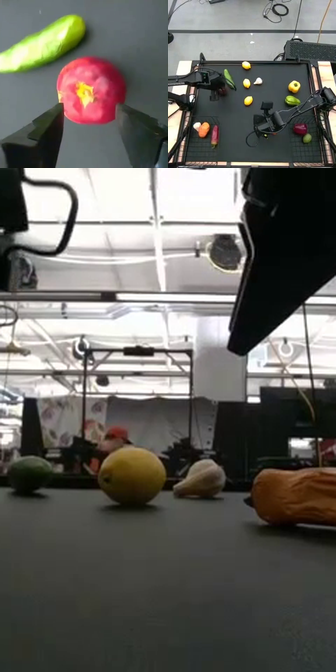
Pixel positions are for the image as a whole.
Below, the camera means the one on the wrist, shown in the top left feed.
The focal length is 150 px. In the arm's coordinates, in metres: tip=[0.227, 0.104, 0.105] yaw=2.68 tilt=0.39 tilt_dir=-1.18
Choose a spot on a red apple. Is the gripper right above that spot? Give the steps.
Red apple: at (90, 91)
Going straight down, the gripper lands at: (99, 102)
Offset right in the image ≈ -0.008 m
Offset up in the image ≈ 0.010 m
Image right, in the arm's axes = (cos(yaw), sin(yaw)) = (cos(2.68), sin(2.68)) = (-0.895, 0.445)
Image up, in the arm's axes = (-sin(yaw), cos(yaw)) = (-0.445, -0.895)
Move = offset right × image right + offset up × image up = -0.008 × (-0.895, 0.445) + 0.010 × (-0.445, -0.895) = (0.003, -0.013) m
New position = tip + move = (0.227, 0.104) + (0.003, -0.013) = (0.230, 0.091) m
Length of the move = √(0.003² + (-0.013)²) = 0.013 m
Lined up (within 0.02 m)? 0.013 < 0.02, so yes
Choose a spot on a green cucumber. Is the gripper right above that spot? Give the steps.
Green cucumber: at (39, 44)
Going straight down, the gripper lands at: (99, 102)
Offset right in the image ≈ -0.085 m
Offset up in the image ≈ 0.065 m
Image right, in the arm's axes = (cos(yaw), sin(yaw)) = (cos(2.68), sin(2.68)) = (-0.895, 0.445)
Image up, in the arm's axes = (-sin(yaw), cos(yaw)) = (-0.445, -0.895)
Move = offset right × image right + offset up × image up = -0.085 × (-0.895, 0.445) + 0.065 × (-0.445, -0.895) = (0.047, -0.096) m
New position = tip + move = (0.227, 0.104) + (0.047, -0.096) = (0.274, 0.008) m
Length of the move = √(0.047² + (-0.096)²) = 0.107 m
Lined up (within 0.02 m)? 0.107 ≥ 0.02, so no
